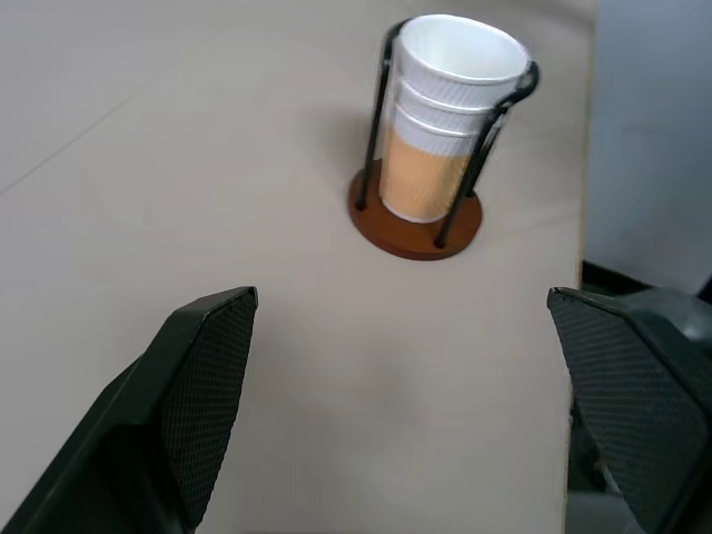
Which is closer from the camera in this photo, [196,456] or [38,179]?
[196,456]

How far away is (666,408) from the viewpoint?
0.066 meters

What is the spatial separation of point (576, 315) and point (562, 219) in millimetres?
290

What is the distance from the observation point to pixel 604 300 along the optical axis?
0.286 feet

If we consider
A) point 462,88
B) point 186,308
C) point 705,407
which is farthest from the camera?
point 462,88

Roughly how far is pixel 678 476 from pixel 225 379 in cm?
7.5

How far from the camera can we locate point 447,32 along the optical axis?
0.846 ft

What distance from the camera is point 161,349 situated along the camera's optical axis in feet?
0.224

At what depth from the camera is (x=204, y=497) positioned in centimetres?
7.2

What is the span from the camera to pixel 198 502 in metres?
0.070

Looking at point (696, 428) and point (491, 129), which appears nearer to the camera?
point (696, 428)

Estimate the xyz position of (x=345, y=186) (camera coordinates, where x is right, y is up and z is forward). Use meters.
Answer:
(-0.009, 0.066, 0.348)

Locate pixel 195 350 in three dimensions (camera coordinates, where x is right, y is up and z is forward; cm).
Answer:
(-2.6, -1.3, 7.0)

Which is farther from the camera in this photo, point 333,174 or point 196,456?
point 333,174

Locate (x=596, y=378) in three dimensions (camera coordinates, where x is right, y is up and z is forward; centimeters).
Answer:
(4.7, -2.1, 8.5)

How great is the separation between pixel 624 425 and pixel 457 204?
22.2 centimetres

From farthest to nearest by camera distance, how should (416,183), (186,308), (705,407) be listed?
(416,183), (186,308), (705,407)

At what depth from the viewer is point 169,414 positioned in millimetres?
62

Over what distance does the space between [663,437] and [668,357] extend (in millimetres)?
12

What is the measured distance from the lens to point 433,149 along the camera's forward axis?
26.3 centimetres

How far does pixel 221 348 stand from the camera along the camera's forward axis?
8.1cm

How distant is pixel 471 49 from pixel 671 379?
0.805 ft

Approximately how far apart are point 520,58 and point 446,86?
5.2cm
